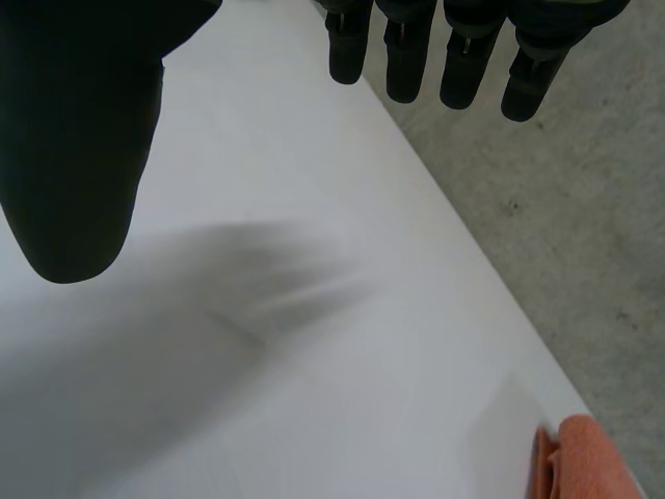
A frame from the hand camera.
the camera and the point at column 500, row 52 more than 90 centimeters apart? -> No.
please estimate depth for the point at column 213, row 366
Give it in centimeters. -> 19.9 centimeters or so.
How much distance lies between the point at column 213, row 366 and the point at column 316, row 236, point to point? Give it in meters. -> Close to 0.149 meters.
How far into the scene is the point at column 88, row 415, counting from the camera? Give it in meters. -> The depth is 0.151 meters.
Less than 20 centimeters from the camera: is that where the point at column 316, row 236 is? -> No.
